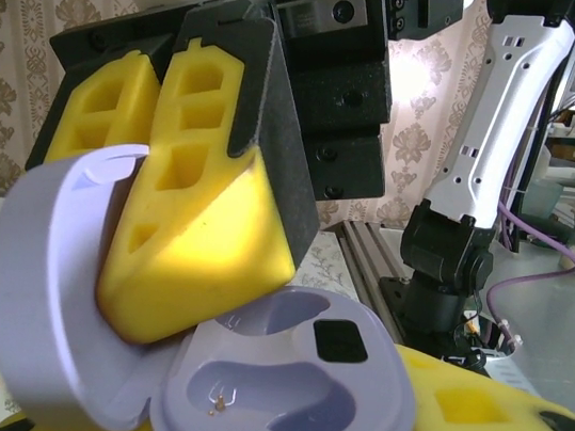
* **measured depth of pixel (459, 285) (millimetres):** 420
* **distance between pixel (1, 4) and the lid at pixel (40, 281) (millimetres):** 770
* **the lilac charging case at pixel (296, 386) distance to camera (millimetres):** 63
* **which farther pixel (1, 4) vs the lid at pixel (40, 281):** pixel (1, 4)
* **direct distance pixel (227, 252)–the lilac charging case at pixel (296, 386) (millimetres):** 26
